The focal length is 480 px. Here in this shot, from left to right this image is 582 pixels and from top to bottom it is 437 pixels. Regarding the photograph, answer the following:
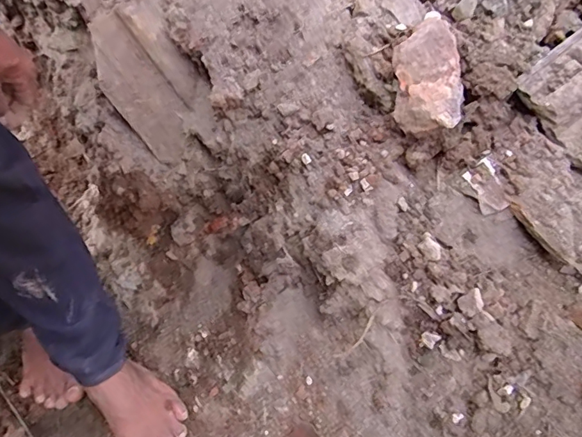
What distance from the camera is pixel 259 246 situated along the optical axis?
1.834 feet

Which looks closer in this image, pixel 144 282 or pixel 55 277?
pixel 55 277

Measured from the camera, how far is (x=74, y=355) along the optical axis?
61.1cm

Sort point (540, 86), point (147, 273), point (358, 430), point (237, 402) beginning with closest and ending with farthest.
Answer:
point (540, 86) → point (358, 430) → point (237, 402) → point (147, 273)

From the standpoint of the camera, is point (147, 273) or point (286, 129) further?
point (147, 273)

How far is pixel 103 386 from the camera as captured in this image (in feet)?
2.105

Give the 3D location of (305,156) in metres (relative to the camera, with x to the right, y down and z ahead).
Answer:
(0.016, -0.065, 0.512)

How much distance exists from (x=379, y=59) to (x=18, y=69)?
1.258 ft

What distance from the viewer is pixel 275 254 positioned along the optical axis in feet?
1.798

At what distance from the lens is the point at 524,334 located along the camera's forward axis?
1.585 feet

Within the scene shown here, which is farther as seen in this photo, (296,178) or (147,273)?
(147,273)

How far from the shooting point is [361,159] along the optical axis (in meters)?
0.492

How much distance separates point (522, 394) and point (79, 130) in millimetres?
644

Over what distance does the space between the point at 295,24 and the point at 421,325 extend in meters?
0.348

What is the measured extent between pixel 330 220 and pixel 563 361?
278mm

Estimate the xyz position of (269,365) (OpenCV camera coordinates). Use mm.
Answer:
(-26, 187, 598)

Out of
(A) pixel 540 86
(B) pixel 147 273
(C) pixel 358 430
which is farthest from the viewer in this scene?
(B) pixel 147 273

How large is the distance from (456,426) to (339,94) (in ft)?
1.237

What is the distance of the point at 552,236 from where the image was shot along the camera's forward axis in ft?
1.496

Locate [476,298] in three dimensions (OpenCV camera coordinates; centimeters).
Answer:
(18.9, 8.1, 47.2)

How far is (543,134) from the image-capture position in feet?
1.632

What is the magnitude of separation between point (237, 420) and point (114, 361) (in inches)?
7.13

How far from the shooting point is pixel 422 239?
493 millimetres
